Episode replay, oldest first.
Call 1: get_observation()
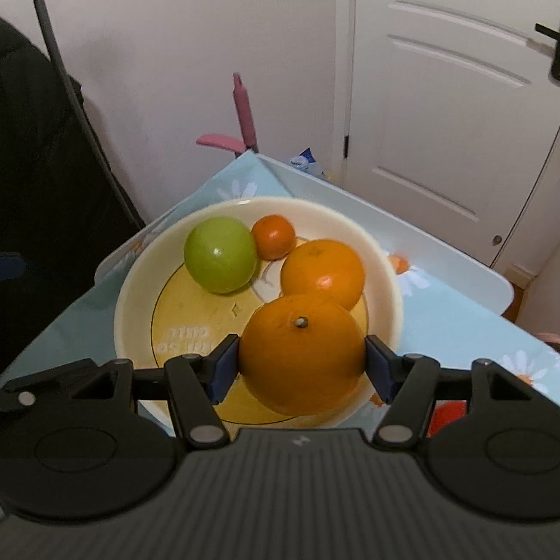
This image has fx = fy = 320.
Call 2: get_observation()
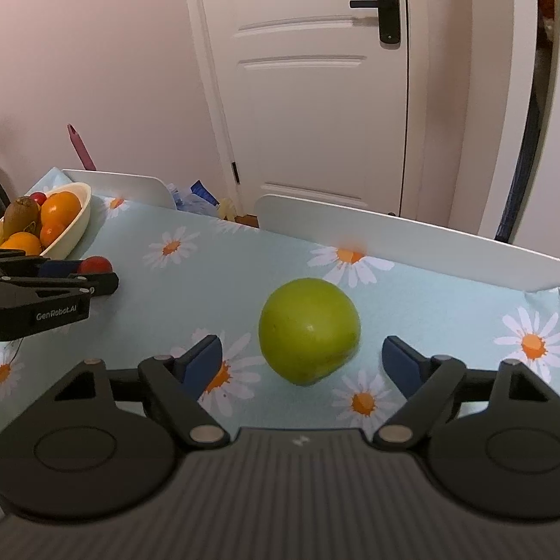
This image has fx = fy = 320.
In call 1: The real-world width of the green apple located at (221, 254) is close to 2.1in.
